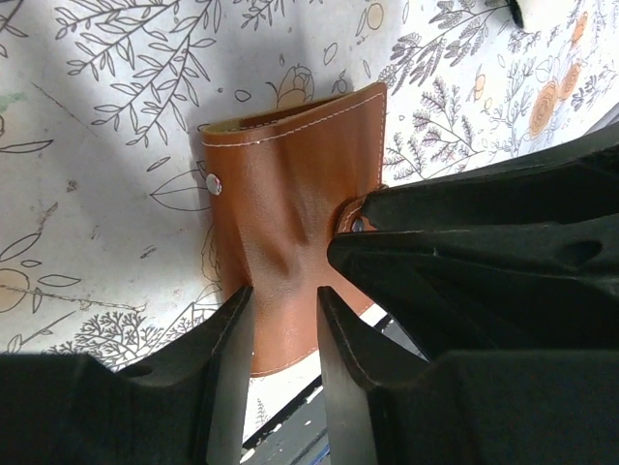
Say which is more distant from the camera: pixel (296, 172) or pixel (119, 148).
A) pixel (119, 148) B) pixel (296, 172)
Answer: B
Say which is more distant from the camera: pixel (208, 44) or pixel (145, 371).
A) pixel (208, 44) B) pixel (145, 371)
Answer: A
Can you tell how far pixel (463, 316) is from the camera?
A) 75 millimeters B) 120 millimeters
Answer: B
